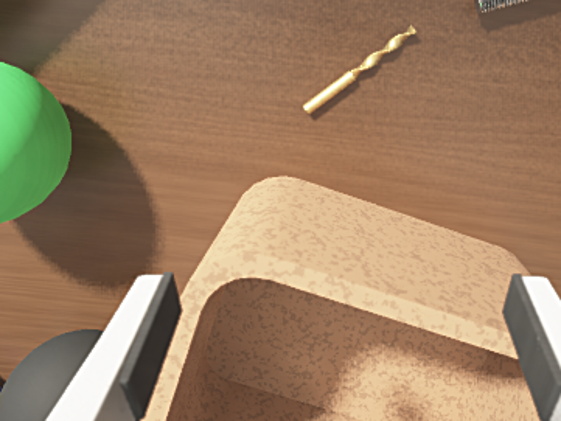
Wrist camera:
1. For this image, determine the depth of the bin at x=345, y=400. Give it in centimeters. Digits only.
24.5
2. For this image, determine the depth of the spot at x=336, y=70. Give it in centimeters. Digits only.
19.2
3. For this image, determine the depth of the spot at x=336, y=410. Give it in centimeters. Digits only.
24.8
